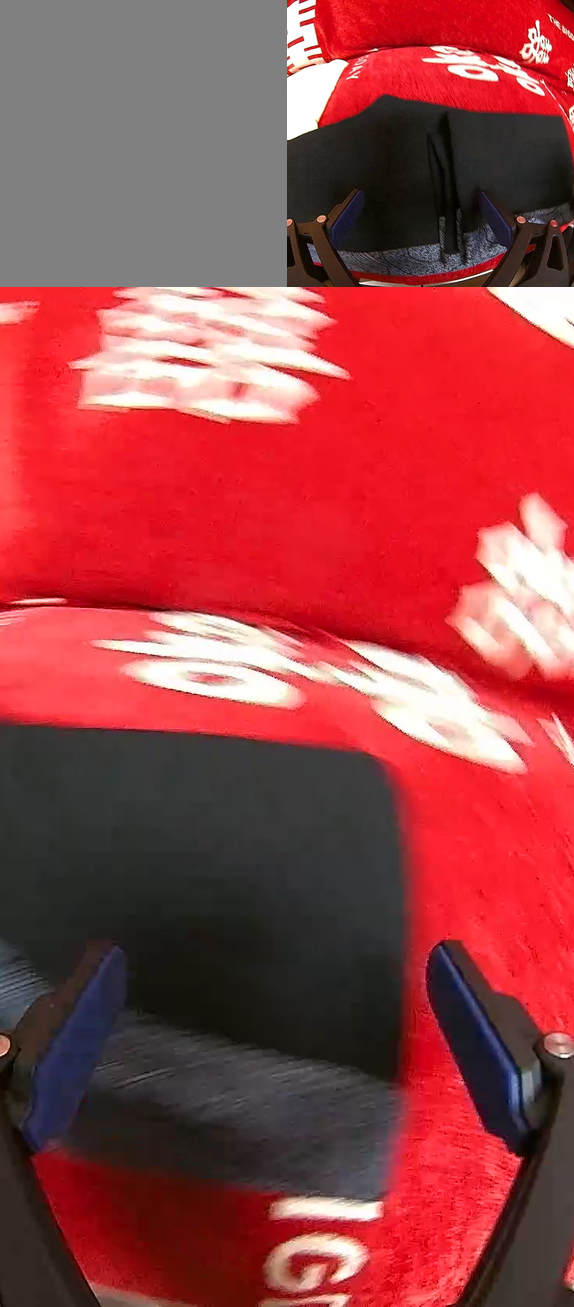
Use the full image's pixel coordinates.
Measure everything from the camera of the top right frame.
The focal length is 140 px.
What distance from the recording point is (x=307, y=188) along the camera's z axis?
110 mm

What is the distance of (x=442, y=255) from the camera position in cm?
10.5

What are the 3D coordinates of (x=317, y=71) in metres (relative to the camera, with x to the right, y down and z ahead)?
(-0.324, -0.220, 0.256)

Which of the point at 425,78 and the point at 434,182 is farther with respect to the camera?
the point at 425,78

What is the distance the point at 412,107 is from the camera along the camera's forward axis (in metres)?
0.159

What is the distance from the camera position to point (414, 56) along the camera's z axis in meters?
0.290

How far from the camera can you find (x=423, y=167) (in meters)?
0.138

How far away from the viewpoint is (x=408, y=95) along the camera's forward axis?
0.692ft

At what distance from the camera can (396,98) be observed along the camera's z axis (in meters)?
0.161

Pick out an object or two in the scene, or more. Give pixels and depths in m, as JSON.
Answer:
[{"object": "red plush cover", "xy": [419, 88], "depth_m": 0.220}]

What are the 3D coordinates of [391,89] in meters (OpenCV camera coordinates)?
(-0.066, -0.094, 0.217)

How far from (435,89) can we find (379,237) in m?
0.228

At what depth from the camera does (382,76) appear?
238 millimetres

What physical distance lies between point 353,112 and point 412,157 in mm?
131

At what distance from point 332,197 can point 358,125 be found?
0.302 ft

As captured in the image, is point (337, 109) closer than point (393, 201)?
No

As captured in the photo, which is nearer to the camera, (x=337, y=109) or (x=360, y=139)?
(x=360, y=139)

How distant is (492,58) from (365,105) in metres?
0.393
